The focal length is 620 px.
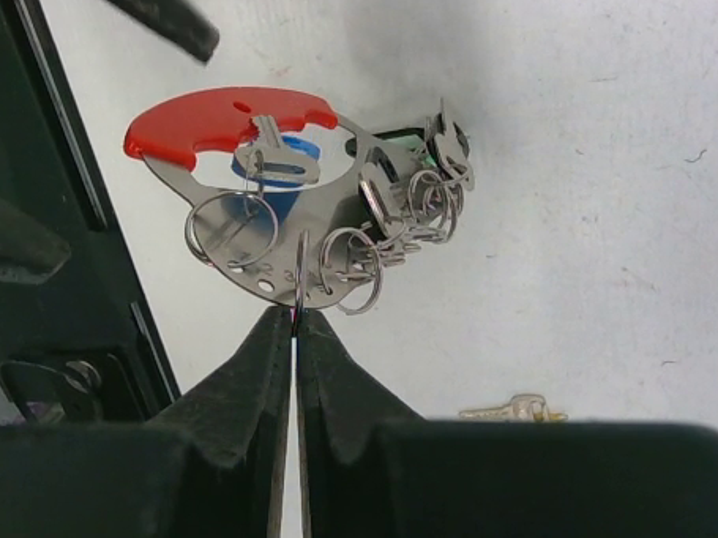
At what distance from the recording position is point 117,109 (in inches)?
13.37

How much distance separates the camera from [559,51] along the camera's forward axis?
28.9cm

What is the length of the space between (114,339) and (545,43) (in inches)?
13.20

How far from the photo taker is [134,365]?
1.443 feet

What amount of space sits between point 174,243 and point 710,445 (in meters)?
0.370

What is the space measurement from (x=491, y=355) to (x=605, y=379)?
65mm

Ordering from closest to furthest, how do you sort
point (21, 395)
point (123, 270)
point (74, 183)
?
point (74, 183) → point (123, 270) → point (21, 395)

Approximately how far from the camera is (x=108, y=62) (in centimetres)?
32.6

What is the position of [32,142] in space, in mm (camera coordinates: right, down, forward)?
(-199, -77, 360)

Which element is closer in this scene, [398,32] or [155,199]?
[398,32]

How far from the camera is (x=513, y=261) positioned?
0.347 metres

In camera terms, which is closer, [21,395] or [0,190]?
[0,190]

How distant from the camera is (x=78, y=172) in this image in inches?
14.45

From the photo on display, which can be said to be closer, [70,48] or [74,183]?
[70,48]

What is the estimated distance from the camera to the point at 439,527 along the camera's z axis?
0.031 meters

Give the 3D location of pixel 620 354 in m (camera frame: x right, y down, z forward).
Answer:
(0.147, 0.048, 0.366)

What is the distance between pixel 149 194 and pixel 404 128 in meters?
0.159

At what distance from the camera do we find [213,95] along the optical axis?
209 millimetres

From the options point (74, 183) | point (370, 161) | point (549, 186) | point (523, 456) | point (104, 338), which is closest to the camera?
point (523, 456)

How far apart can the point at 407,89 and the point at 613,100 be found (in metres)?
0.095

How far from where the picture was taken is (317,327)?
12.5 centimetres

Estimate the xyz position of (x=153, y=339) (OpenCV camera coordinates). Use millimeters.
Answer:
(-144, 50, 428)

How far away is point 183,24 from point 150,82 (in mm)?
255
